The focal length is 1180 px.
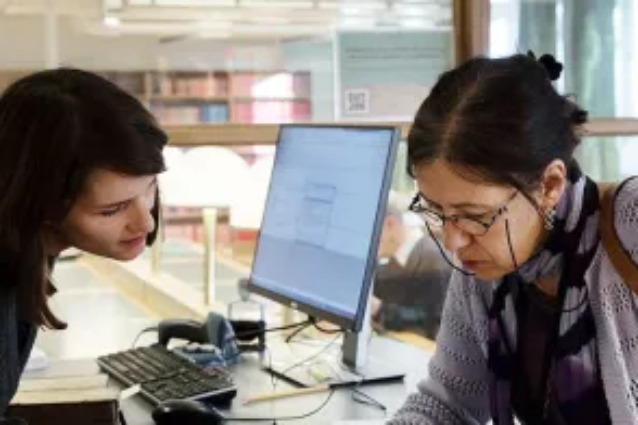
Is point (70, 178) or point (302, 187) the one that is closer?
point (70, 178)

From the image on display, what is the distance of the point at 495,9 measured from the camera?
305 cm

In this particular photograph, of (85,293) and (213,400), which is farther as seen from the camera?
(85,293)

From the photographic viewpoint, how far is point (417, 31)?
311 cm

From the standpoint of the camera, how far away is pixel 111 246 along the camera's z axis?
1571mm

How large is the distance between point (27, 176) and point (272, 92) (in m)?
1.82

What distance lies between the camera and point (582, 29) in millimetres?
3455

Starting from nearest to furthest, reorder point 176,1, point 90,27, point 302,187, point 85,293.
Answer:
point 302,187, point 85,293, point 176,1, point 90,27

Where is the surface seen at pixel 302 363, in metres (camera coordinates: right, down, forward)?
(-0.03, 0.30, 2.36)

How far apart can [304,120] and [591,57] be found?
915 mm

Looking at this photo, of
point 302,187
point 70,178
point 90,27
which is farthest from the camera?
point 90,27

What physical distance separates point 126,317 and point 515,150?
243 centimetres

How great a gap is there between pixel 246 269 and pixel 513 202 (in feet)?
4.78

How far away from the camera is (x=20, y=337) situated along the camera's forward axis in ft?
4.98

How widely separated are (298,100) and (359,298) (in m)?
1.16

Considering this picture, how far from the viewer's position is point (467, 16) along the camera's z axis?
117 inches

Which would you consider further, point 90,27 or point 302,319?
point 90,27

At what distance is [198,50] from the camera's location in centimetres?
1120

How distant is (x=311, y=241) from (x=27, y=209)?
0.88m

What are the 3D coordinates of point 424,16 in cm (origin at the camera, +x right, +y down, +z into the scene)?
(28, -52, 313)

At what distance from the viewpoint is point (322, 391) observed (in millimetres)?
2144

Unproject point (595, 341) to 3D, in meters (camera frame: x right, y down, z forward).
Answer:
(0.34, 0.16, 1.44)

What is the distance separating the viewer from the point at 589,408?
1450mm
